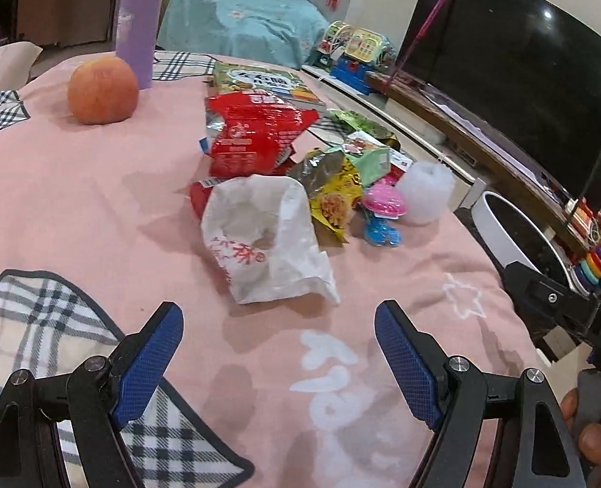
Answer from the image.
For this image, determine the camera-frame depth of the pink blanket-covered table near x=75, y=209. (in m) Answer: 0.181 m
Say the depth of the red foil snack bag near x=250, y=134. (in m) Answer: 0.180 m
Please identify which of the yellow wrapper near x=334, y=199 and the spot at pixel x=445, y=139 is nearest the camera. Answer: the yellow wrapper near x=334, y=199
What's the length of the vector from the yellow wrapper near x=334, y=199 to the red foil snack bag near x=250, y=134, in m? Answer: 0.085 m
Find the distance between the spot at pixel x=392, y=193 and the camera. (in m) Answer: 0.273 m
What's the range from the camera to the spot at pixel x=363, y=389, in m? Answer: 0.162 m
